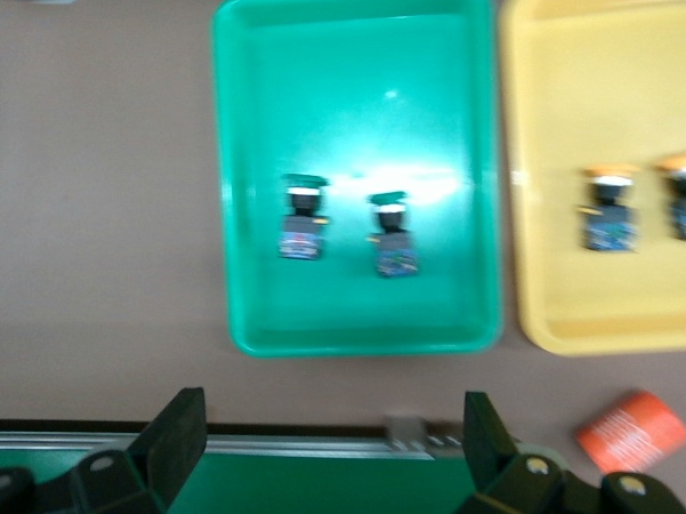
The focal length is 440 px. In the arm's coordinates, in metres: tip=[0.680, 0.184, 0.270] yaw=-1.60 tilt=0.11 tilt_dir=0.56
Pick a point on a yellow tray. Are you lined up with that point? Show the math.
Yellow tray: at (618, 56)
Spot straight below the gripper: (371, 296)
Offset right in the image ≈ 0.232 m
Offset up in the image ≈ 0.223 m
Image right, in the arm's axes = (cos(yaw), sin(yaw)) = (cos(-1.60), sin(-1.60)) = (-0.029, -1.000)
Image up, in the arm's axes = (-sin(yaw), cos(yaw)) = (1.000, -0.029)
Move = offset right · image right + offset up · image up = 0.232 · (-0.029, -1.000) + 0.223 · (1.000, -0.029) = (0.216, -0.238) m
Goal = tip + move = (0.680, 0.184) + (0.216, -0.238) = (0.896, -0.054) m
Distance to move = √(0.216² + (-0.238)²) = 0.321 m
Lined up (within 0.02 m)? 0.321 ≥ 0.02, so no
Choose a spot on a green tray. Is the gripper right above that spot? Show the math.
Green tray: at (356, 86)
Spot straight below the gripper: (371, 296)
Offset right in the image ≈ -0.012 m
Offset up in the image ≈ 0.202 m
Image right, in the arm's axes = (cos(yaw), sin(yaw)) = (cos(-1.60), sin(-1.60)) = (-0.029, -1.000)
Image up, in the arm's axes = (-sin(yaw), cos(yaw)) = (1.000, -0.029)
Move = offset right · image right + offset up · image up = -0.012 · (-0.029, -1.000) + 0.202 · (1.000, -0.029) = (0.202, 0.006) m
Goal = tip + move = (0.680, 0.184) + (0.202, 0.006) = (0.882, 0.190) m
Distance to move = √(0.202² + 0.006²) = 0.202 m
Lined up (within 0.02 m)? 0.202 ≥ 0.02, so no
